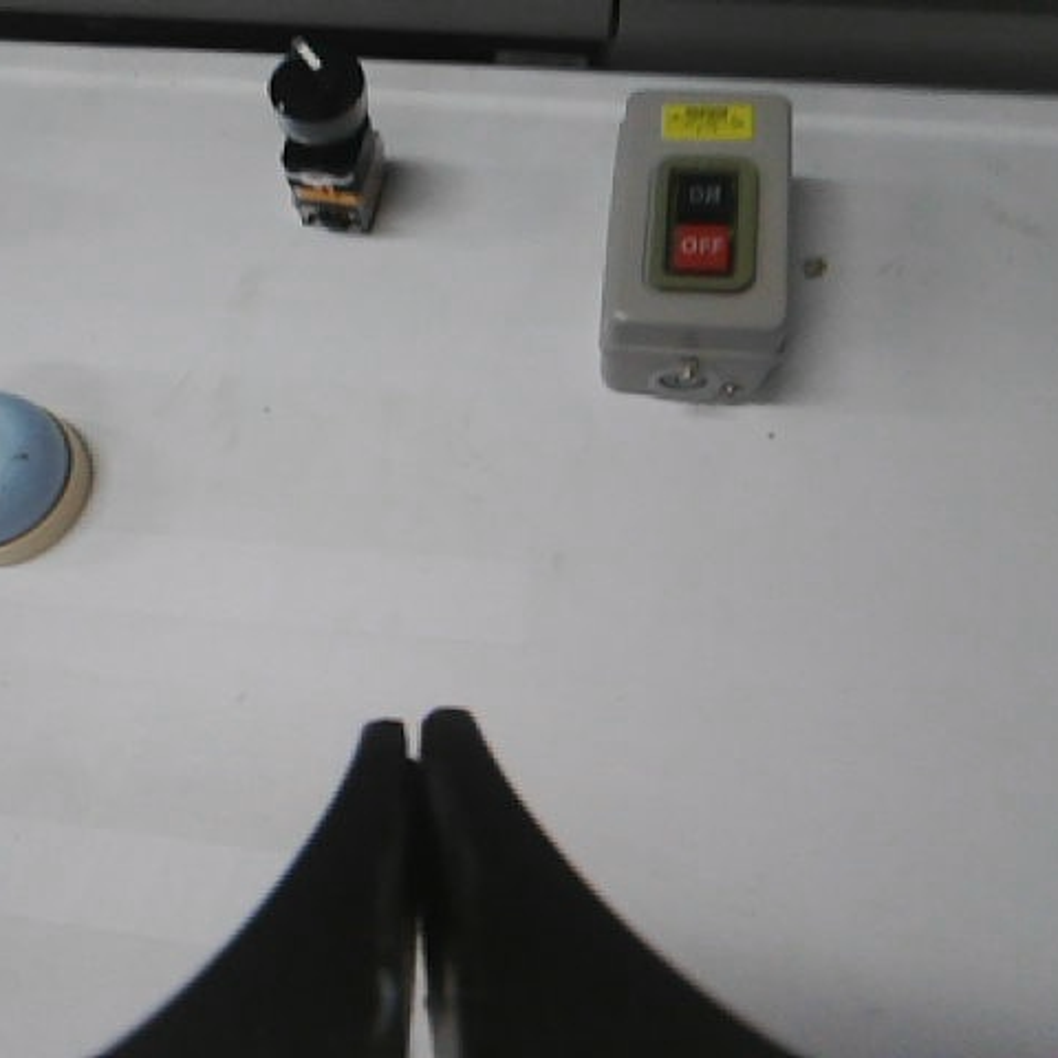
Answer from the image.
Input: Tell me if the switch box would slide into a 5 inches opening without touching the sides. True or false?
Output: True.
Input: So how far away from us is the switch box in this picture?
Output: 14.1 inches.
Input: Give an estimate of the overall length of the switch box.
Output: 4.2 inches.
